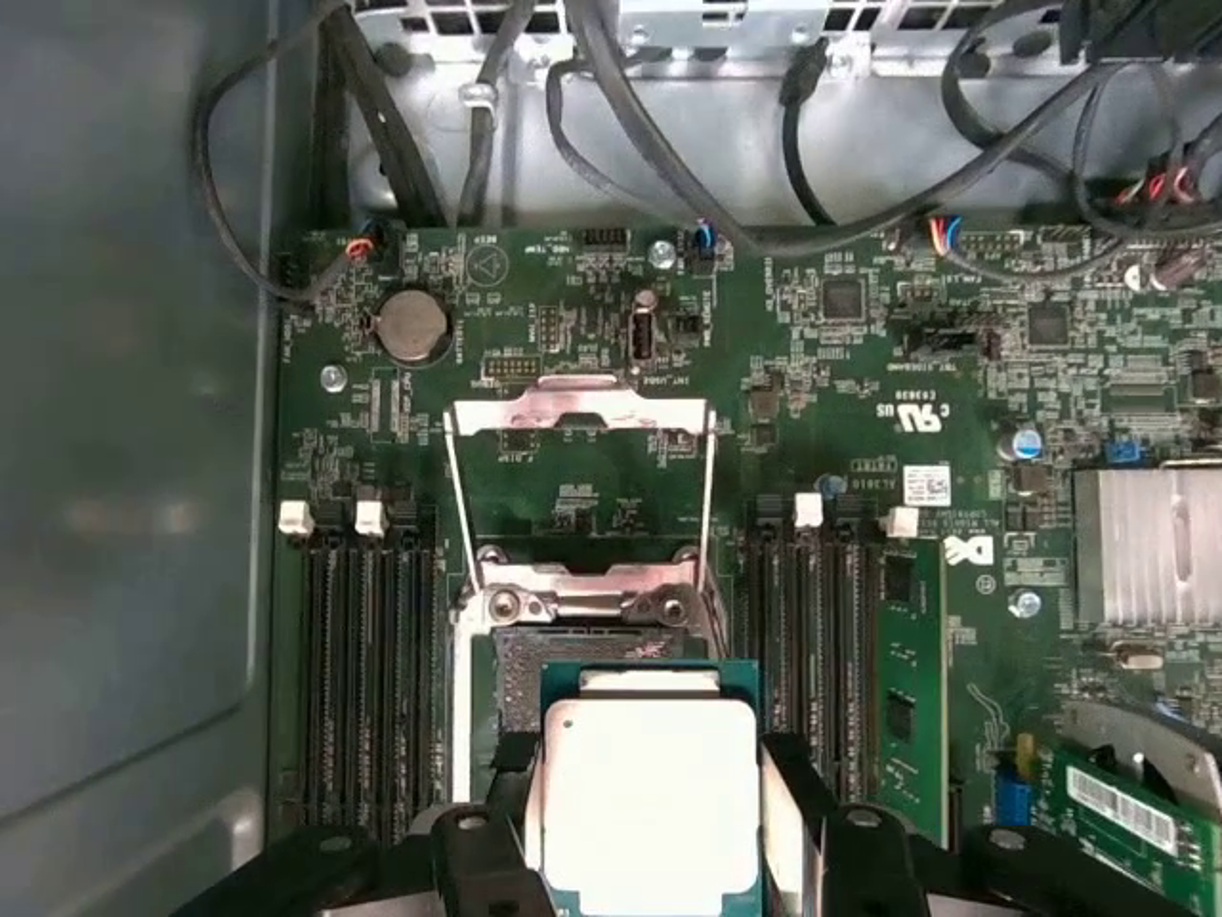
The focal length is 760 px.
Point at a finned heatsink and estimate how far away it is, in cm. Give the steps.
Position in the image: (1140, 543)
Endpoints: (1148, 469), (1148, 625)
Size in pixels = 625 - 469 = 156 px
True size ~ 4.1 cm
Distance from the camera = focal length * true size / size in pixels = 760 * 4.1 / 156 = 20.0 cm
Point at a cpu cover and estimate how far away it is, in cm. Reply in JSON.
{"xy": [659, 413], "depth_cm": 21.4}
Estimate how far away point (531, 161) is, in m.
0.24
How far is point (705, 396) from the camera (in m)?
0.22
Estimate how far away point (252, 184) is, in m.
0.21
